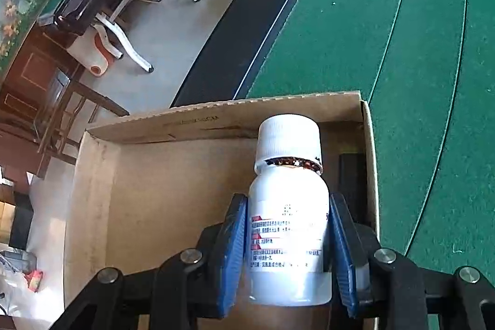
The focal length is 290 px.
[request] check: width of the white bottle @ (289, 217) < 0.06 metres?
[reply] Yes.
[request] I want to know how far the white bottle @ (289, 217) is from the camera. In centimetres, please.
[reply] 9.9 centimetres.
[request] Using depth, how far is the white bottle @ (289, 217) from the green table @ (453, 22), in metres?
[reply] 0.166 metres.
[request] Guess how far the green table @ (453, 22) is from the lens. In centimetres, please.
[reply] 16.3 centimetres.
